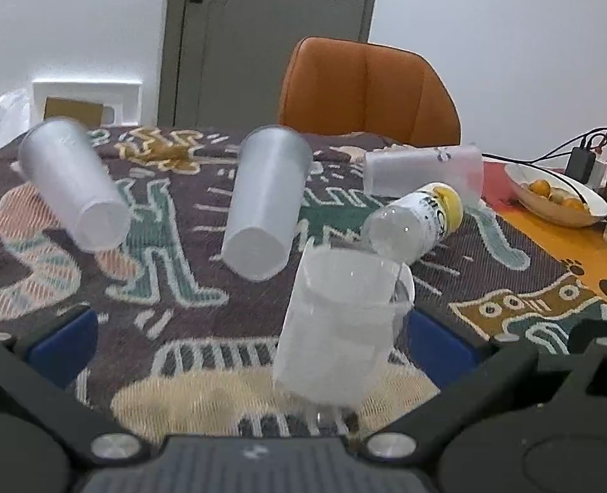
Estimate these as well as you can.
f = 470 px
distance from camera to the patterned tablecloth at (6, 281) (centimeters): 32.1
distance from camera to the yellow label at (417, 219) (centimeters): 43.3
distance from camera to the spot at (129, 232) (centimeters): 41.9
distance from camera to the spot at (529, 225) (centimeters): 64.5
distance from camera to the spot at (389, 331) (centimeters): 24.6
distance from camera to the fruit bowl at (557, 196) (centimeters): 70.6
